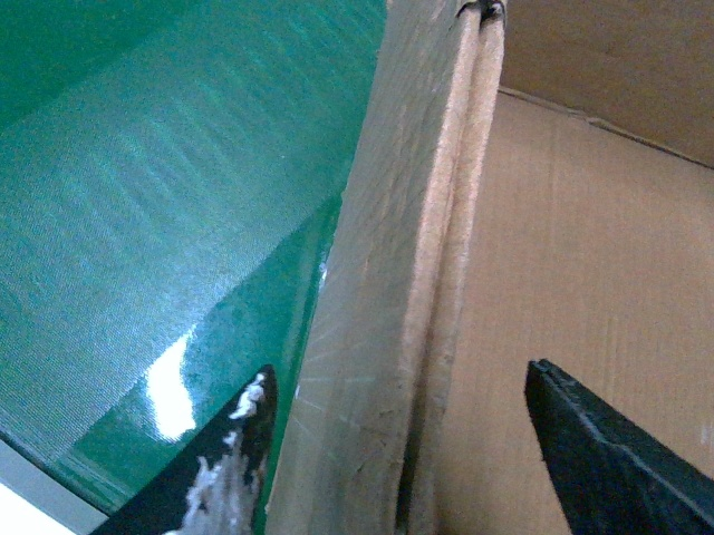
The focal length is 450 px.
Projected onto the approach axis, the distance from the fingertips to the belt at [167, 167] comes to 19 centimeters.
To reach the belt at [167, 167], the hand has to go left.
